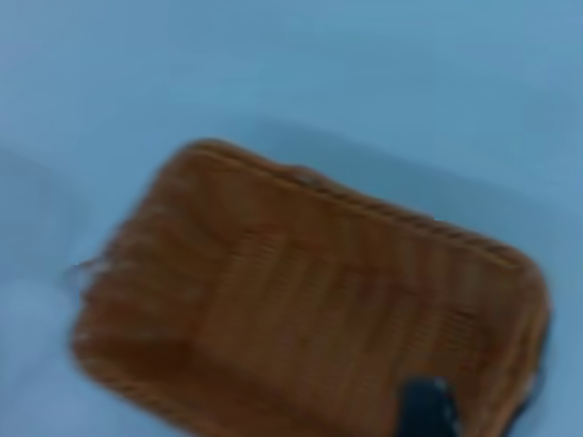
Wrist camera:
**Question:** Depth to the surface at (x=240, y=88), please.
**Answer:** 82.4 cm

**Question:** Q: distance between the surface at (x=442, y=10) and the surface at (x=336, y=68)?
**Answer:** 11.6 cm

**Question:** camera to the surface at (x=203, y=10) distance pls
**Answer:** 87.4 cm

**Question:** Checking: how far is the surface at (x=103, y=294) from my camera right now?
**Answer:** 62.6 cm

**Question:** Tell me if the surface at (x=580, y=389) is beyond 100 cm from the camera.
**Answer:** no

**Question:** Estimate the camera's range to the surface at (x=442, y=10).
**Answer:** 80.1 cm

